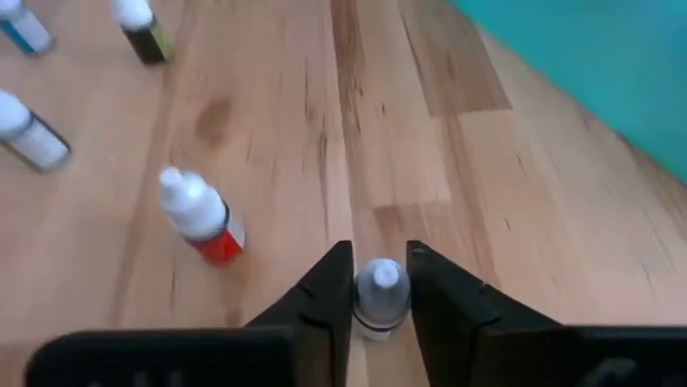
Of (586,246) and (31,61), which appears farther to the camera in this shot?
(31,61)

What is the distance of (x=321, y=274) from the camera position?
0.264 ft

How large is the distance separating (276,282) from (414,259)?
0.065 metres

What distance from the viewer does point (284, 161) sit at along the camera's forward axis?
164mm

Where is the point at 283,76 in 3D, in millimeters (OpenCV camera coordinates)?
(-36, -66, 194)

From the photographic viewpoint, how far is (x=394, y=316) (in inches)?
3.72

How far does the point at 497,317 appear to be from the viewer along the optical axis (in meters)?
0.061

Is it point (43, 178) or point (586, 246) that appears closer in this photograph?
point (586, 246)

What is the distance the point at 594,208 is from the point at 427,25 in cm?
14.2

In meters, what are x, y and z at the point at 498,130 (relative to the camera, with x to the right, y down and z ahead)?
(0.074, -0.032, 0.172)

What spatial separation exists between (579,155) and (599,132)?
2.0 cm

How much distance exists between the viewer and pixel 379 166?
161 millimetres

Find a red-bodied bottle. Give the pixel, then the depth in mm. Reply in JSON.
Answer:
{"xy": [204, 219], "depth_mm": 113}

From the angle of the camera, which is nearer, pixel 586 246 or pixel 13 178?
pixel 586 246

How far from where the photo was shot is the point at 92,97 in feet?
0.619

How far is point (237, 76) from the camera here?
7.69 inches

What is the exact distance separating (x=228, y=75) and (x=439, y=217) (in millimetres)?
139

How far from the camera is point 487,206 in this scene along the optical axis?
149mm
